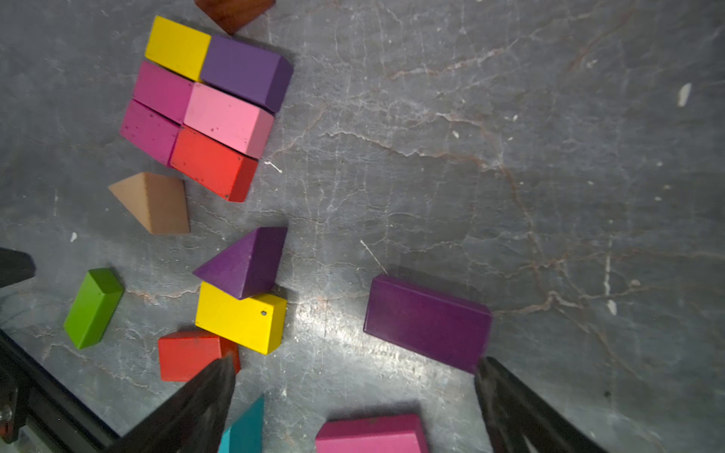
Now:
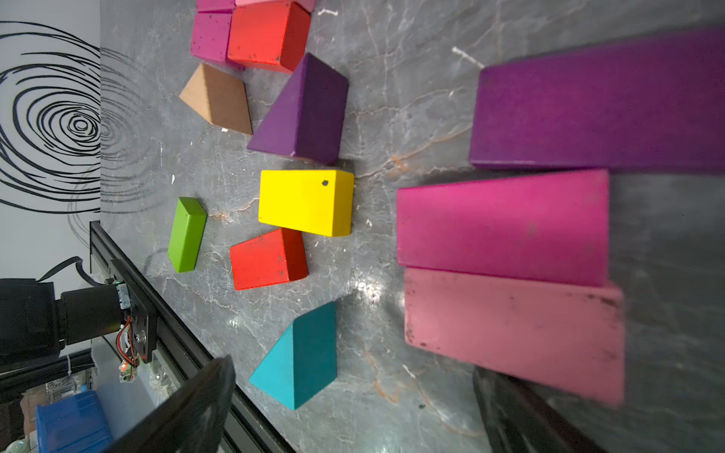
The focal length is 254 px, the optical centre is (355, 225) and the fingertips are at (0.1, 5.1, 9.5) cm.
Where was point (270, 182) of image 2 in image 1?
[210, 298]
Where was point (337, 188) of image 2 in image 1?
[274, 318]
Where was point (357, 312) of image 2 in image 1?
[282, 405]
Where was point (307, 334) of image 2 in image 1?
[240, 432]
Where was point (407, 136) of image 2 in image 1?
[328, 285]
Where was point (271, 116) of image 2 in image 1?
[221, 261]
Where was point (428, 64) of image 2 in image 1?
[345, 243]
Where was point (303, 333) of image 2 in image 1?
[237, 433]
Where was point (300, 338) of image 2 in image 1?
[235, 436]
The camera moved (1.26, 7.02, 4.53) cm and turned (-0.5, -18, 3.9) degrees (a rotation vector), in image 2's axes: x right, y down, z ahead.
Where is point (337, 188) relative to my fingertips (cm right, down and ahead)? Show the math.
Same point in image 1: (274, 318)
Lens distortion: small
Without the rotation = (274, 318) rotated by (0.5, 18, -3.9) degrees = (362, 314)
Disparity in y = 314 - 188 = 126 px
Pixels from centre = 314 - 225 = 89 px
Depth = (focal length * move down - pixels from centre * move ahead) / disparity = (254 * 7.02 - 89 * 4.53) / 126 = (1783.08 - 403.17) / 126 = 1379.91 / 126 = 11.0 cm
Right of the camera = (x - centre x) * depth / focal length = (337 - 355) * 11.0 / 254 = -0.8 cm
Down from the camera = (y - centre y) * depth / focal length = (188 - 225) * 11.0 / 254 = -1.6 cm
From the fingertips = (right, down, depth) - fingertips = (-0.8, -1.6, 11.0) - (0.1, 5.1, 9.5) = (-0.9, -6.7, 1.5) cm
Would closing now pinch that exact spot? no
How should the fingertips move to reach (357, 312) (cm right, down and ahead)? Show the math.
Same point in image 1: (282, 405)
Lens distortion: small, but non-square pixels can throw off triangulation
Estimated depth ~ 13.1 cm
Right of the camera ~ 0.1 cm
Down from the camera ~ 4.2 cm
From the fingertips = (right, down, depth) - fingertips = (0.1, 4.2, 13.1) - (0.1, 5.1, 9.5) = (0.0, -0.9, 3.6) cm
Would closing now pinch that exact spot? no
